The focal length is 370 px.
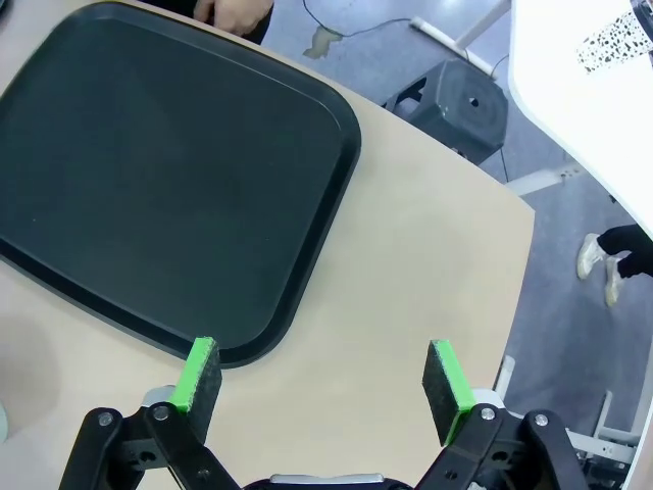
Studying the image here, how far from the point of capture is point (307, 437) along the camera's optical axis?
0.29 m

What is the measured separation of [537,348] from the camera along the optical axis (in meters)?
1.41

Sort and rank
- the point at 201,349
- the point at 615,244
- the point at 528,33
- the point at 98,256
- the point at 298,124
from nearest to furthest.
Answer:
1. the point at 201,349
2. the point at 98,256
3. the point at 298,124
4. the point at 528,33
5. the point at 615,244

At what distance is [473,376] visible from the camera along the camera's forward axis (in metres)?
0.35

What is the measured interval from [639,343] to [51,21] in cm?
284.9

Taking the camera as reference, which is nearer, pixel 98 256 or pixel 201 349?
pixel 201 349

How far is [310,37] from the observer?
1.27 metres

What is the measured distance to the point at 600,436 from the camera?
57.95 inches

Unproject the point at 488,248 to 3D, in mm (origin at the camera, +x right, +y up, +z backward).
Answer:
(172, 5, -369)

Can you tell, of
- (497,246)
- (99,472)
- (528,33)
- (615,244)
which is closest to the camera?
(99,472)

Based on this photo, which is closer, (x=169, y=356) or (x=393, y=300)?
(x=169, y=356)

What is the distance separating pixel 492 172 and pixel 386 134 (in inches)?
49.20

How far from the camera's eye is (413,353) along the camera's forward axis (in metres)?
0.33

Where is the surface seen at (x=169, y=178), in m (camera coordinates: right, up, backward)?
(-0.131, 0.062, -0.281)

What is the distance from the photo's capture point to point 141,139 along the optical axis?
0.28 m

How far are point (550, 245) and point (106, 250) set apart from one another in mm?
1731

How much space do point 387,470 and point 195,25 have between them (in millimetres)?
469

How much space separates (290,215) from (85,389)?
0.757ft

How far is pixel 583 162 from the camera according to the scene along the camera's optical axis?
1.543ft

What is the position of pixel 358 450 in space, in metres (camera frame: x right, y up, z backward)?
(0.028, -0.181, -0.303)

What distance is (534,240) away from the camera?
57.55 inches

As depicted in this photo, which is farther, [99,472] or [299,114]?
[299,114]

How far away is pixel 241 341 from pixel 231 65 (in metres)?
0.25
